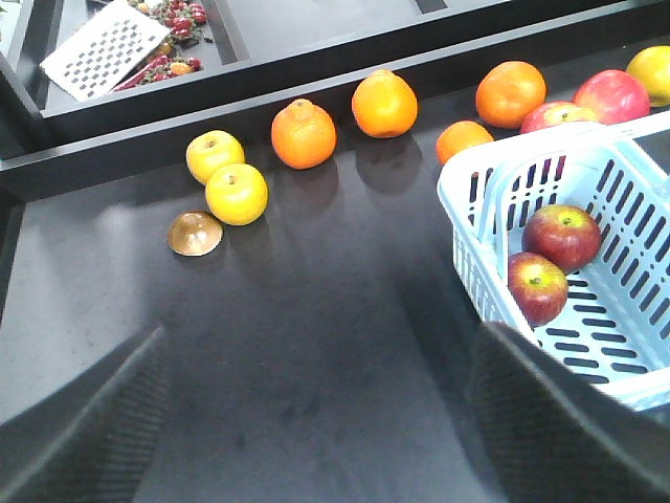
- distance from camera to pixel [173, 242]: 679 millimeters
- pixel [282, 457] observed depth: 502 millimeters
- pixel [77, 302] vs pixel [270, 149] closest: Pixel [77, 302]
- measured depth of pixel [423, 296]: 597 millimeters
